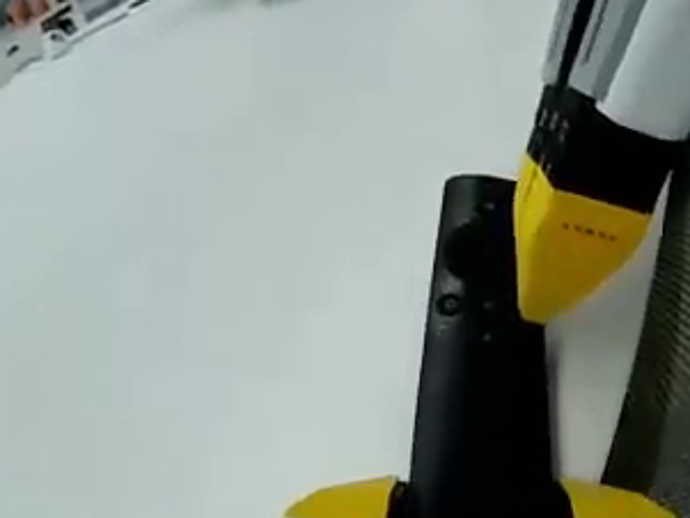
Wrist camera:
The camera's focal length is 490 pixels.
Q1. Which of these is closer to the viewer: pixel column 223, row 315 or pixel column 640, row 516?
A1. Pixel column 640, row 516 is in front.

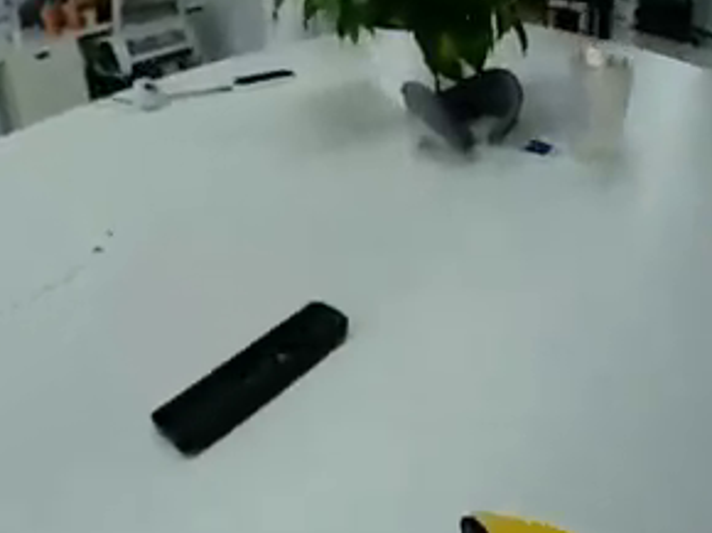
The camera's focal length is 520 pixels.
Q2. Which of these is closer to the viewer: pixel column 369, row 8 or pixel column 617, row 433?
A2. Pixel column 617, row 433 is in front.

